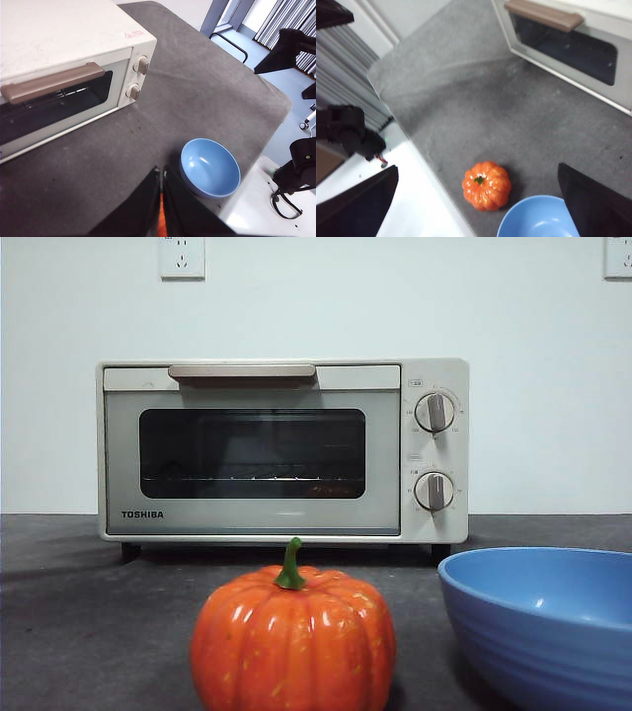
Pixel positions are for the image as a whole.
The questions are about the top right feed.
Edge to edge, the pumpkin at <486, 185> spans 3.3 in.
